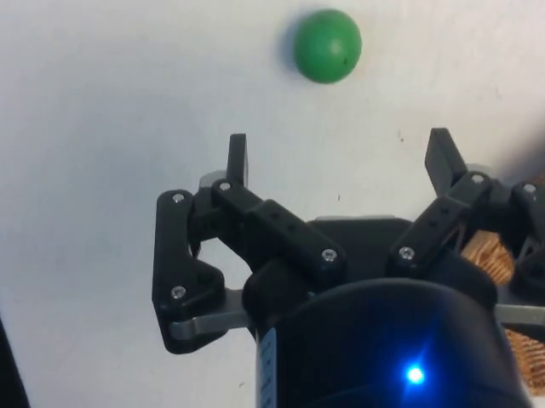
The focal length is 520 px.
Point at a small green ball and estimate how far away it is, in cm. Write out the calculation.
Position in the image: (326, 45)
Opposite edges: (301, 73), (349, 17)
Size in the image = √((349 - 301)² + (73 - 17)²) = 74 px
Physical size ≈ 4.4 cm
Distance = focal length · physical size / size in the image = 520 · 4.4 / 74 = 30.9 cm
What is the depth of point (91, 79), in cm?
36.1
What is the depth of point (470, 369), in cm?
10.1
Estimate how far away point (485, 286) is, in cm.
13.2
